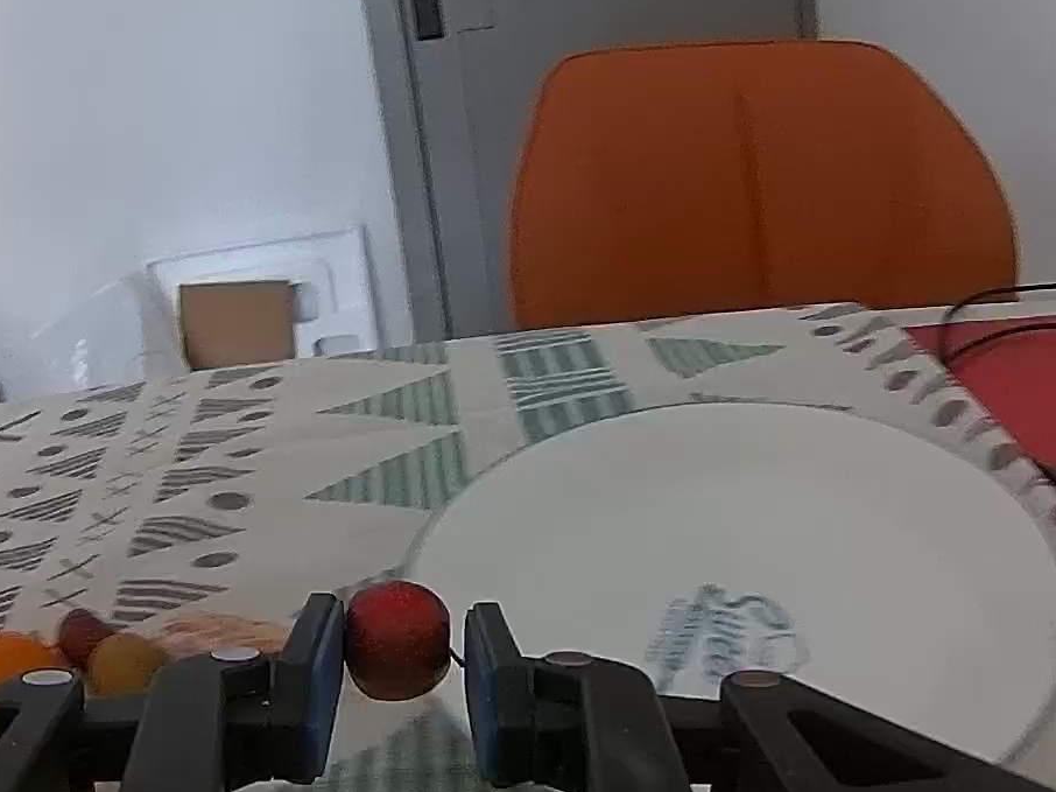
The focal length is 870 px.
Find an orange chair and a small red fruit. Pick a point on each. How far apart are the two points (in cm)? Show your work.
Orange chair: pixel (760, 189), depth ≈ 72.5 cm
Small red fruit: pixel (399, 640), depth ≈ 12.3 cm
Gap in the image plane ≈ 39.2 cm
Depth gap = 72.5 - 12.3 = 60.2 cm
Total distance = sqrt(gap in the image plane^2 + depth gap^2) = sqrt(39.2^2 + 60.2^2) = 71.8 cm
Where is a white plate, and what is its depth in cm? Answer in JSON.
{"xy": [877, 527], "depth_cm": 26.9}
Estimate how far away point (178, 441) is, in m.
0.456
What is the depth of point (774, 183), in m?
0.719
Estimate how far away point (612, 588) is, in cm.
28.4
